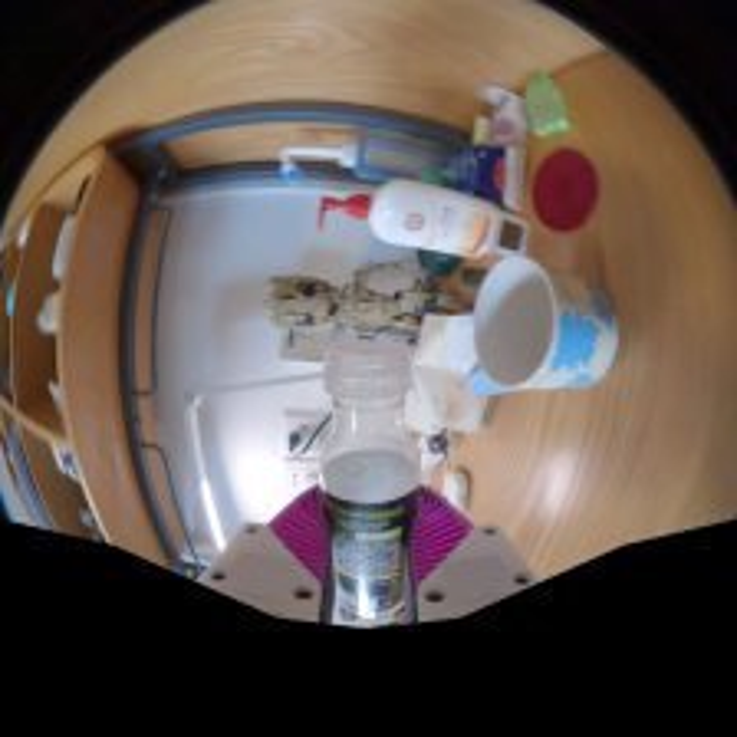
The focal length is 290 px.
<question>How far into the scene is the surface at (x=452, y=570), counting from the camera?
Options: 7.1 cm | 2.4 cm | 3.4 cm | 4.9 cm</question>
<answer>7.1 cm</answer>
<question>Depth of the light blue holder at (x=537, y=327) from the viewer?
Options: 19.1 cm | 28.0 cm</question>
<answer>19.1 cm</answer>
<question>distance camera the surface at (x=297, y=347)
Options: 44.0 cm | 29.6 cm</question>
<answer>44.0 cm</answer>
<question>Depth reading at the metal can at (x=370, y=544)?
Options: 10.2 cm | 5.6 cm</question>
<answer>10.2 cm</answer>
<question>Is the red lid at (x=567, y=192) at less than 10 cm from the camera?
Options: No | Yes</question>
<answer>No</answer>
